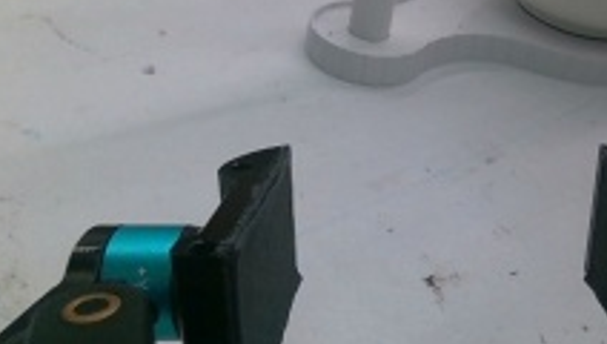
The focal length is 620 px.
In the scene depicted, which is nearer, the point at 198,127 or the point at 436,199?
the point at 436,199

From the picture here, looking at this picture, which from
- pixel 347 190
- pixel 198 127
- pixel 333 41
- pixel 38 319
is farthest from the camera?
pixel 333 41

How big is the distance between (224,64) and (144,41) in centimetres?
4.0

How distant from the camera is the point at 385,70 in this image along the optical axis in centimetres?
28.9

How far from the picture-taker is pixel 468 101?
0.950ft

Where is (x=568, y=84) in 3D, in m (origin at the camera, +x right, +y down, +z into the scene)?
(0.139, -0.046, 0.312)

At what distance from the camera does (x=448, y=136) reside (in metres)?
0.267

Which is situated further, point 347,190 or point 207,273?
point 347,190

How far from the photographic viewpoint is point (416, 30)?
12.24 inches

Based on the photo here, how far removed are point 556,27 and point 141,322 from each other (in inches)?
12.31

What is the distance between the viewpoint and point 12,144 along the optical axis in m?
0.239

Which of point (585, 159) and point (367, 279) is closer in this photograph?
point (367, 279)

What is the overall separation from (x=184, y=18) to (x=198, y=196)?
0.130m

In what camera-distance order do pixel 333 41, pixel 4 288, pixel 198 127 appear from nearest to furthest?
1. pixel 4 288
2. pixel 198 127
3. pixel 333 41

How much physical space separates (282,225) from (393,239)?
124 millimetres

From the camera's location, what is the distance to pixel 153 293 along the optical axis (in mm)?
82

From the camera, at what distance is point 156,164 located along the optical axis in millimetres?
237

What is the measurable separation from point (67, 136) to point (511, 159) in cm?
17.6

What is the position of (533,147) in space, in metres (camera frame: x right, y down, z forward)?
(0.103, -0.011, 0.267)

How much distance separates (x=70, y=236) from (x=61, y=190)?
0.022 metres

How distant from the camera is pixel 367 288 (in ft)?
0.653

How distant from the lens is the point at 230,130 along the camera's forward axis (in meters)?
0.257

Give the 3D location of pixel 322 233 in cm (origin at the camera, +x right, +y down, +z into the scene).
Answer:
(0.7, 2.1, 21.6)
